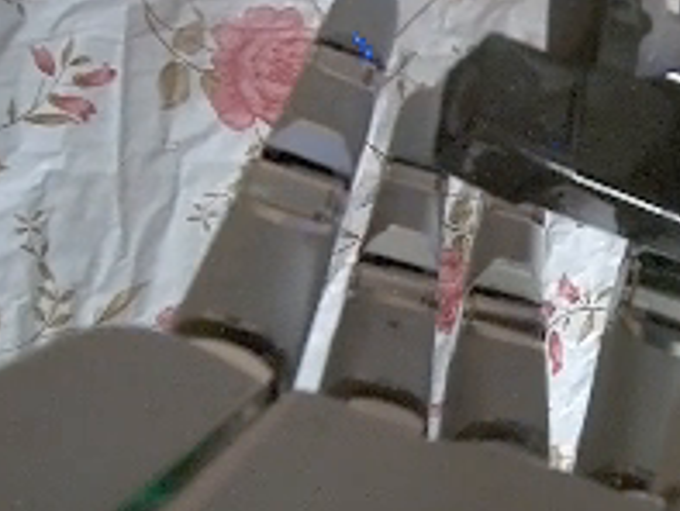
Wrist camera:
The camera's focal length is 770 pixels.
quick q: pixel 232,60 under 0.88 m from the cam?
yes
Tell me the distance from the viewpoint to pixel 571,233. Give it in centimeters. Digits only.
53.3
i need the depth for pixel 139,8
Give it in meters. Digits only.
0.573
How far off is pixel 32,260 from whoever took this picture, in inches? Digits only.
21.6
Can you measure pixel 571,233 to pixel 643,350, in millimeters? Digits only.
415
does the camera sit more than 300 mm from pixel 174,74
yes
